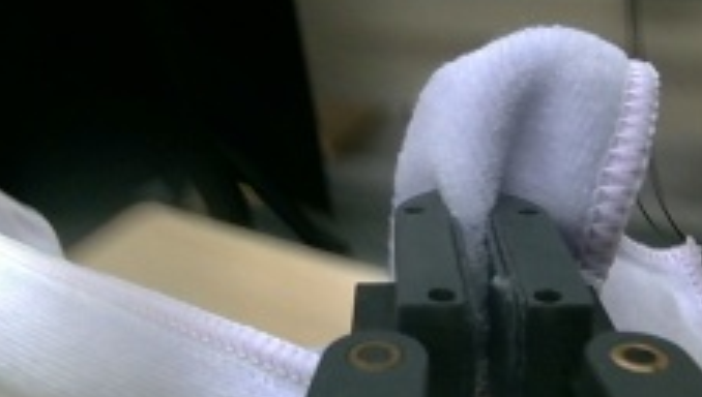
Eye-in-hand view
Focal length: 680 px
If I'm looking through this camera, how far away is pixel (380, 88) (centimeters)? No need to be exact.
190 cm
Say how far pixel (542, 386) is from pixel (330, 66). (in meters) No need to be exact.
1.92 m
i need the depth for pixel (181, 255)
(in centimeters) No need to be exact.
67 cm
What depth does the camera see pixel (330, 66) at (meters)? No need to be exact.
1.95 m
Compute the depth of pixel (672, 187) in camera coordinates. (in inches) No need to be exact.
62 in
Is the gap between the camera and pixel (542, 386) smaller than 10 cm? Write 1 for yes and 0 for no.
1
